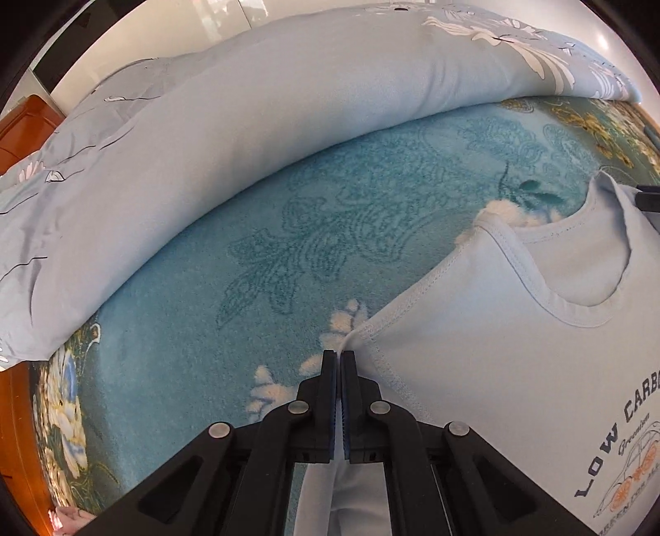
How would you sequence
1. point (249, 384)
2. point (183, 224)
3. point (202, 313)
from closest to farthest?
1. point (249, 384)
2. point (202, 313)
3. point (183, 224)

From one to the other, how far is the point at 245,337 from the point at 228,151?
0.130 meters

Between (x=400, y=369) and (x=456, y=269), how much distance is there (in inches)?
2.21

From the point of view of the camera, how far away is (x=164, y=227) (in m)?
0.169

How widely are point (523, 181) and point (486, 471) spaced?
17.8 centimetres

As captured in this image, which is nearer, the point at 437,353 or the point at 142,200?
the point at 437,353

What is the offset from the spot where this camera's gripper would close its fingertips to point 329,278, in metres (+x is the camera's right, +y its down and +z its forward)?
(-0.002, -0.042, 0.008)

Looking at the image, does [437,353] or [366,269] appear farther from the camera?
[366,269]

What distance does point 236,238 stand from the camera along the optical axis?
166 millimetres

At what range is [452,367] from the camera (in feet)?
0.349

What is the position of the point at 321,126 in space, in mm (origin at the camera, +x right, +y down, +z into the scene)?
(-9, -119, 155)

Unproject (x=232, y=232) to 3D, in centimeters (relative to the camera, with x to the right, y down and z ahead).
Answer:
(-7.3, -4.2, 16.9)

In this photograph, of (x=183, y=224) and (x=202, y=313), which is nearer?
(x=202, y=313)

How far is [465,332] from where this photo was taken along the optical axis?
0.110 m

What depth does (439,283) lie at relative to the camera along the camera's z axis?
0.381 ft

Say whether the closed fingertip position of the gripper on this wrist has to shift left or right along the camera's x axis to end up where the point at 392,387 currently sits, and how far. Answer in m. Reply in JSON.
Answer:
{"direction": "right", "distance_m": 0.028}

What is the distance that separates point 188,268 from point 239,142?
0.330ft

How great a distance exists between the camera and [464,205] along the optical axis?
5.30 inches

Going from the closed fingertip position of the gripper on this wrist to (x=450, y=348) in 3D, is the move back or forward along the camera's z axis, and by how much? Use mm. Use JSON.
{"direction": "back", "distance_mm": 21}

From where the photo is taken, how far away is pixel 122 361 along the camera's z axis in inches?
6.18

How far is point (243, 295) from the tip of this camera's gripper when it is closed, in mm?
66

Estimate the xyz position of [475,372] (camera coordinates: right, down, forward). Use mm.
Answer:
(67, 38, 102)

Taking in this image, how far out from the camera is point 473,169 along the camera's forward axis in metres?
0.142

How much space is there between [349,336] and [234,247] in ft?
0.331

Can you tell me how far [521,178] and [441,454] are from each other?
180mm

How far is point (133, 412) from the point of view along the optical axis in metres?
0.138

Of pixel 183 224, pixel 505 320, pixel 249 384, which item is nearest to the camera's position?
pixel 505 320
